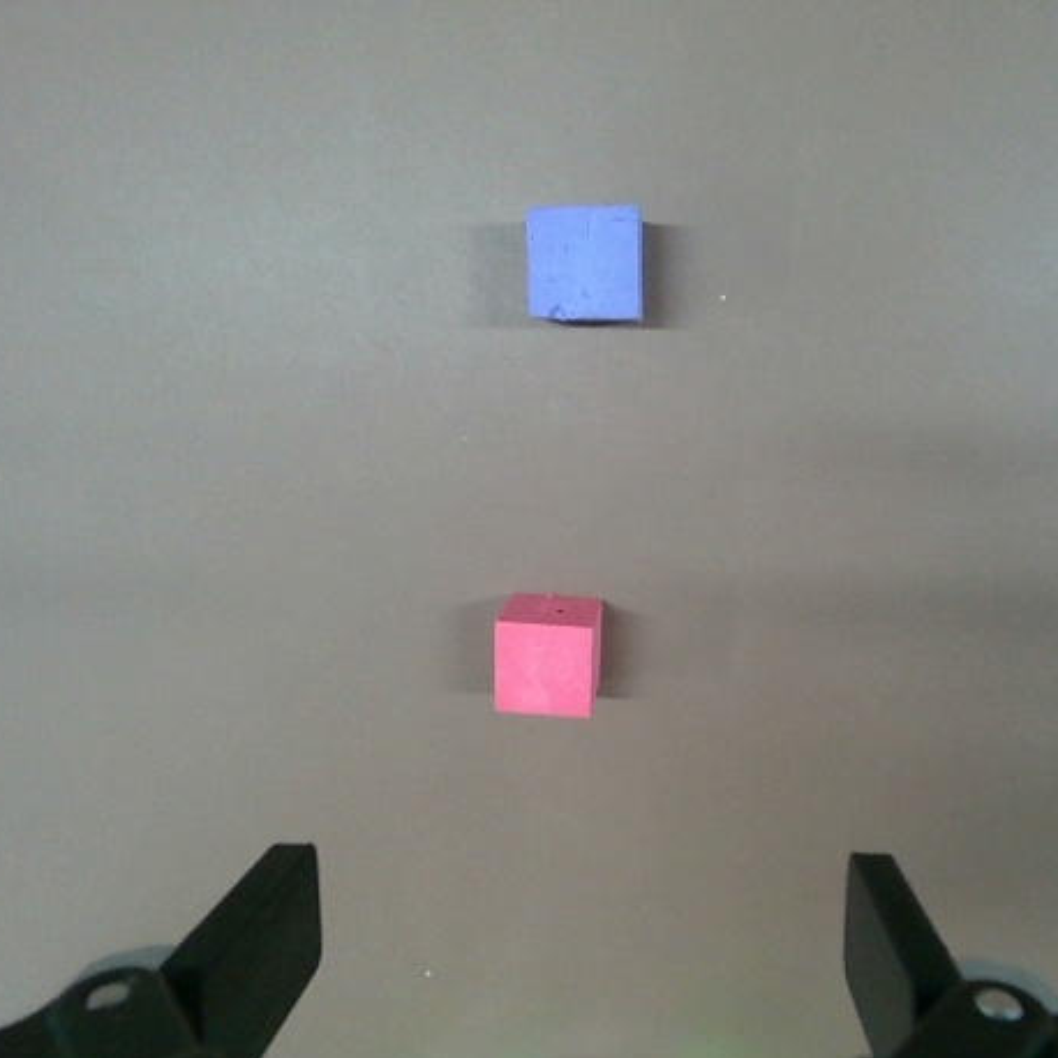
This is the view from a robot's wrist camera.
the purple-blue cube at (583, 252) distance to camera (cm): 48.7
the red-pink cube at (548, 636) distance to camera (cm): 54.3
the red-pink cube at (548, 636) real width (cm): 6.4
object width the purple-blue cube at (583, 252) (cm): 6.1
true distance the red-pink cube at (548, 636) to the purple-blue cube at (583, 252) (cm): 22.2
